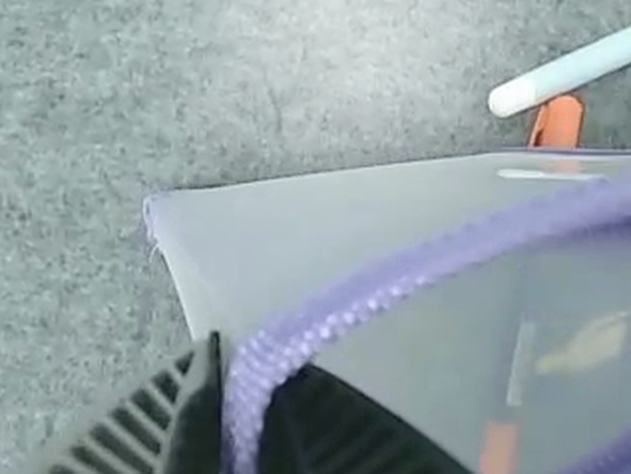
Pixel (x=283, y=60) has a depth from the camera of 320 millimeters.
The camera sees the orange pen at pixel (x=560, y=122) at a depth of 312 millimeters.
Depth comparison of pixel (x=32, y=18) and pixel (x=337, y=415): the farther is pixel (x=32, y=18).
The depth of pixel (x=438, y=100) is 321 millimeters.
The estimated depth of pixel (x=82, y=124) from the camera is 312 millimeters.
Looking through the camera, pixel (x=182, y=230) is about 289 millimeters away.
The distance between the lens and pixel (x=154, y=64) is 319 millimeters.
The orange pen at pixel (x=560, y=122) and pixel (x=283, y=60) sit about 99 millimeters from each other.
